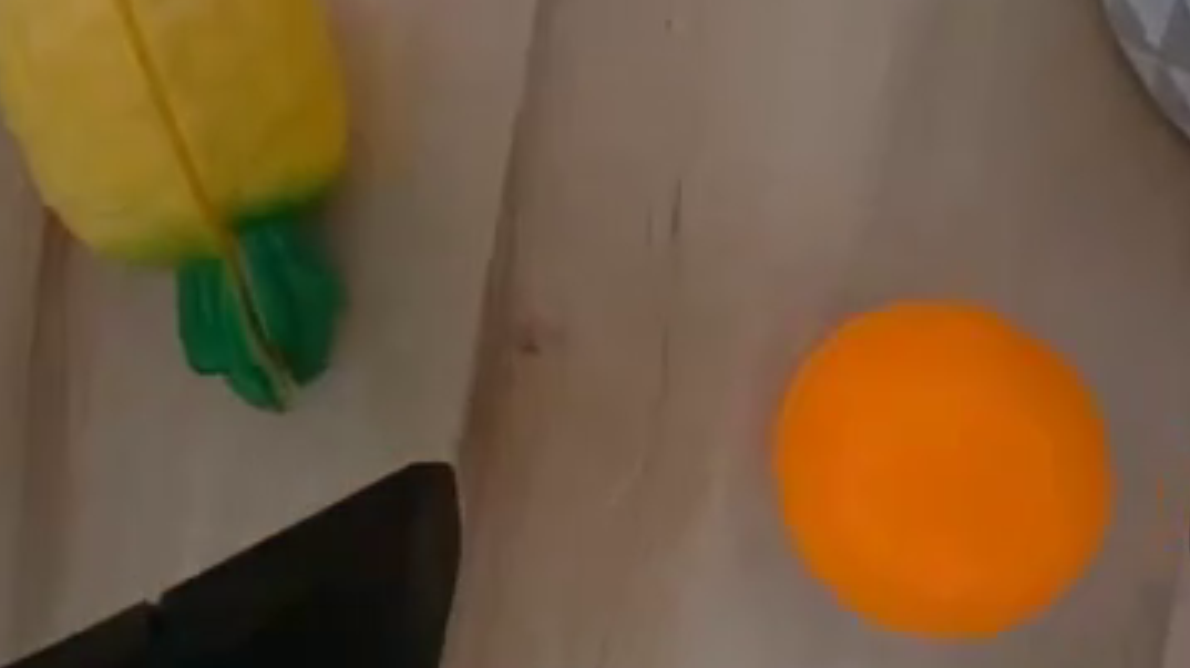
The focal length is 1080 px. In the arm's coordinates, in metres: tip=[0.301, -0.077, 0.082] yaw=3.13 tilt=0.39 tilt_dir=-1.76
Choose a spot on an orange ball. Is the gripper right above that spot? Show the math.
Orange ball: at (949, 466)
Where the gripper would land: (775, 470)
Gap right in the image ≈ 0.024 m
Gap up in the image ≈ 0.001 m
Image right, in the arm's axes = (cos(yaw), sin(yaw)) = (cos(3.13), sin(3.13)) = (-1.000, 0.012)
Image up, in the arm's axes = (-sin(yaw), cos(yaw)) = (-0.012, -1.000)
Move = gap right × image right + gap up × image up = 0.024 × (-1.000, 0.012) + 0.001 × (-0.012, -1.000) = (-0.024, -0.001) m
New position = tip + move = (0.301, -0.077) + (-0.024, -0.001) = (0.277, -0.078) m
Distance to move = √((-0.024)² + (-0.001)²) = 0.024 m
Lined up (within 0.02 m)? 0.024 ≥ 0.02, so no
